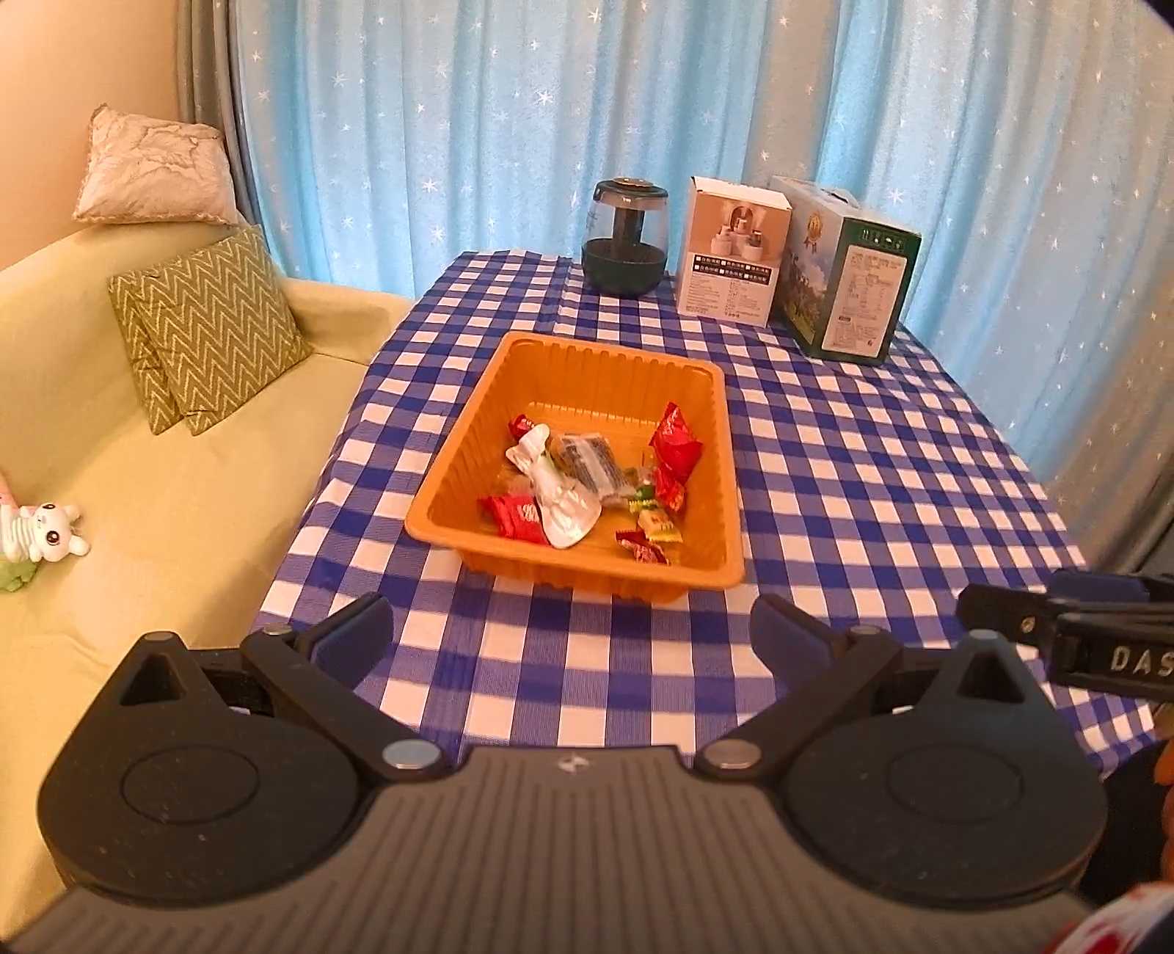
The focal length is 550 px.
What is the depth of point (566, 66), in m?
0.814
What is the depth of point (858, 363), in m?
0.675
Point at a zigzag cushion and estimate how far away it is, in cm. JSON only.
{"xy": [213, 312], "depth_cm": 96.6}
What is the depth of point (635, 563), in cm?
32.3
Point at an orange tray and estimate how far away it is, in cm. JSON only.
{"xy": [572, 385], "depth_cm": 53.3}
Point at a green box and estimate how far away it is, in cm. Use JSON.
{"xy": [850, 263], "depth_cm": 58.6}
